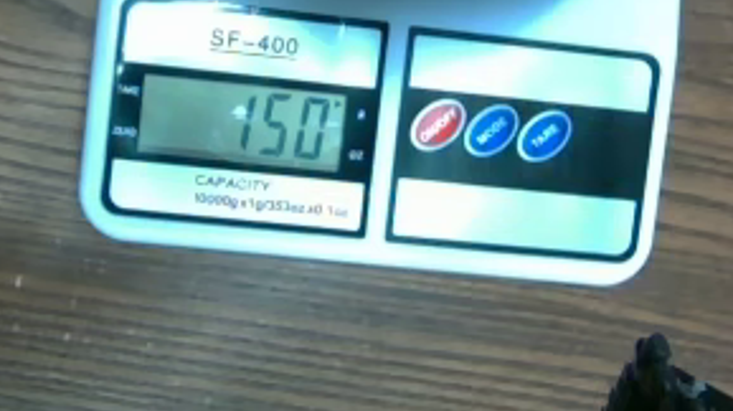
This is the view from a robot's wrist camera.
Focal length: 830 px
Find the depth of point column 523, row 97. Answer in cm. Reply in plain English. The camera sees point column 523, row 97 at a depth of 22.3 cm.
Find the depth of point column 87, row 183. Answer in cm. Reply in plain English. The camera sees point column 87, row 183 at a depth of 20.1 cm.
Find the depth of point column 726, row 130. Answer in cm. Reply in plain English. The camera sees point column 726, row 130 at a depth of 25.9 cm.
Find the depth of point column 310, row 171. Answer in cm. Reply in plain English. The camera sees point column 310, row 171 at a depth of 21.3 cm.
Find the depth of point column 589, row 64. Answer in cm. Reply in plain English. The camera sees point column 589, row 64 at a depth of 22.5 cm.
